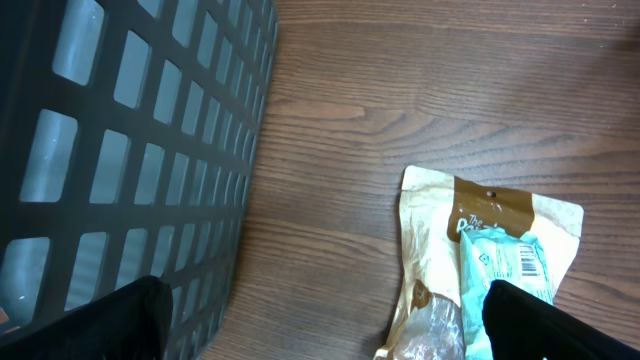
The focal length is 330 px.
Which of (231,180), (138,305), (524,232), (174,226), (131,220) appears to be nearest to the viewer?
(138,305)

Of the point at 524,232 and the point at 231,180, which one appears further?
the point at 524,232

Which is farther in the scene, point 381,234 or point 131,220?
point 381,234

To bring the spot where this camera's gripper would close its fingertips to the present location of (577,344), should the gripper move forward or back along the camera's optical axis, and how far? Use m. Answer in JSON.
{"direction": "back", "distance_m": 0.033}

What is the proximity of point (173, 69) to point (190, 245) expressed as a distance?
10.0cm

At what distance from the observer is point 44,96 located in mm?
84

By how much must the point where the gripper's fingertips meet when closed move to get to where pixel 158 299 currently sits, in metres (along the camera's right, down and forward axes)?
(-0.046, 0.001, -0.002)

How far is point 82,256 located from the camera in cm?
10.6

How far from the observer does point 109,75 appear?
104mm

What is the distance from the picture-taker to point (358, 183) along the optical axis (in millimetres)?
311

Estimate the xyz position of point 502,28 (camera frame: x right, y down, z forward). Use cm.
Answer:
(17.2, -14.5, 30.5)

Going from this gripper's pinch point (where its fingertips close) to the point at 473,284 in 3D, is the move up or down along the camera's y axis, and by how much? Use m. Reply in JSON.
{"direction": "down", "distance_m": 0.043}

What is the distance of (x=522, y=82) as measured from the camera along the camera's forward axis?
298 millimetres

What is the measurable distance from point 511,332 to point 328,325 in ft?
0.80

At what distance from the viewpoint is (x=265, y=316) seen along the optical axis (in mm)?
312

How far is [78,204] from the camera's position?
0.332 ft

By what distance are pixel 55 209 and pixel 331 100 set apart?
26.1 centimetres

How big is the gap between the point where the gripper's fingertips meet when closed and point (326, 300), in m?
0.22

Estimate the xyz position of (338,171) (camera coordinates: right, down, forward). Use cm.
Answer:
(1.7, -0.9, 31.5)

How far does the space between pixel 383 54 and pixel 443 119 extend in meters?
0.09

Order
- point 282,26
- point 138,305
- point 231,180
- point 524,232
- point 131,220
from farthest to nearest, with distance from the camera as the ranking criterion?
1. point 282,26
2. point 524,232
3. point 231,180
4. point 131,220
5. point 138,305

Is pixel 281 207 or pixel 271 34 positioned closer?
pixel 271 34

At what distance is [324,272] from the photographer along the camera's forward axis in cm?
30.8

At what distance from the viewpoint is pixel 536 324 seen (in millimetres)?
73

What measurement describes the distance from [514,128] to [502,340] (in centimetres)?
26.1

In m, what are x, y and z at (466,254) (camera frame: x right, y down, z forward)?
(0.109, 0.055, 0.243)

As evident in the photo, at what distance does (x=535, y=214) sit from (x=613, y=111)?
4.63 inches
